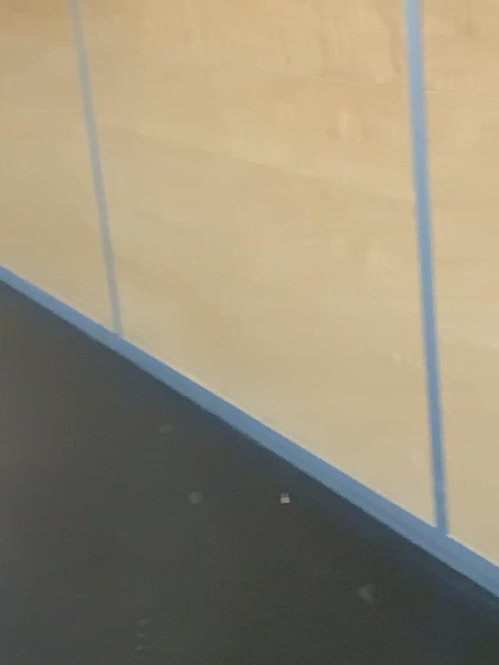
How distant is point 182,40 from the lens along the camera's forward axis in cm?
291

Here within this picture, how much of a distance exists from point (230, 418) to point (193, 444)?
14cm

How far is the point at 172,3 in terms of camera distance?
2.91 meters

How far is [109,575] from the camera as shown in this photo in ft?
8.55

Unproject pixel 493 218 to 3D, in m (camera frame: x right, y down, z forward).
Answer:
(0.46, -0.21, 2.11)

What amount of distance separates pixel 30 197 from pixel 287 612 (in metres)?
2.28

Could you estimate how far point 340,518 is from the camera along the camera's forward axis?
108 inches

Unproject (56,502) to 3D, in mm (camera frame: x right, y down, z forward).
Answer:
(-500, 437, 2948)

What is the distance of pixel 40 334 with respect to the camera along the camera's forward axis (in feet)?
13.7

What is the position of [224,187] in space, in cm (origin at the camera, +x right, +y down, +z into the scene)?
(-6, -38, 293)

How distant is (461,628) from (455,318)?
0.62 m

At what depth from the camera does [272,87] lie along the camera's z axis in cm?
261

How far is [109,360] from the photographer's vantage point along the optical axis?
152 inches

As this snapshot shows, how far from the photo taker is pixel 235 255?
2977mm

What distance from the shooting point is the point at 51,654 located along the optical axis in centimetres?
235
